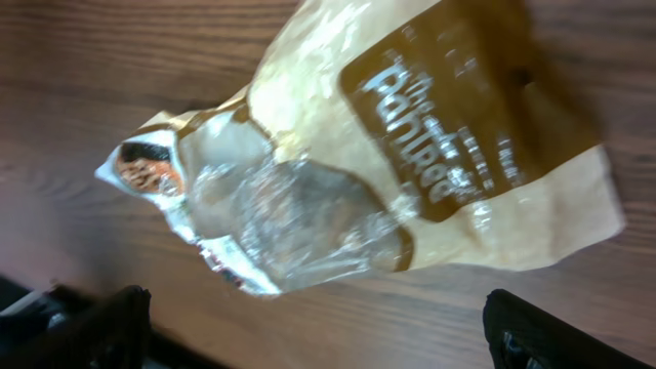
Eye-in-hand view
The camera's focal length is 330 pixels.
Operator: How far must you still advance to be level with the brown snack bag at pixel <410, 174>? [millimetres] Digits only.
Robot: 43
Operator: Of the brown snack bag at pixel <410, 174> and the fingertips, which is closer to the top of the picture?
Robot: the brown snack bag at pixel <410, 174>
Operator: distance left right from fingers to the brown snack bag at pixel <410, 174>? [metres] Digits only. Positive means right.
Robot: 0.032
